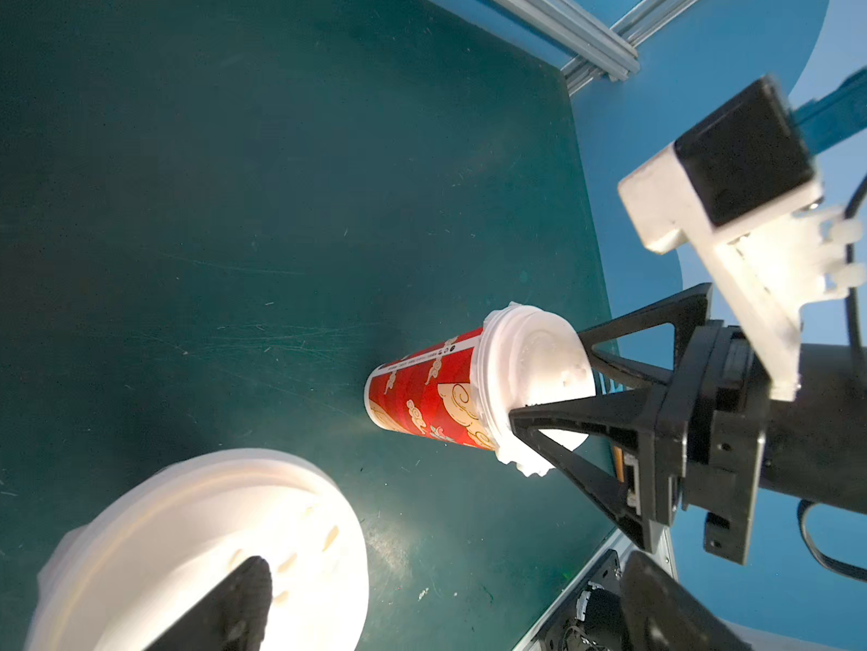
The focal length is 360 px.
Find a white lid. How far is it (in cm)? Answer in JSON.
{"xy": [530, 364], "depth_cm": 19.8}
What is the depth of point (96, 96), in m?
0.231
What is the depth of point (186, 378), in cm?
24.7
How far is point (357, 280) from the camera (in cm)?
33.5
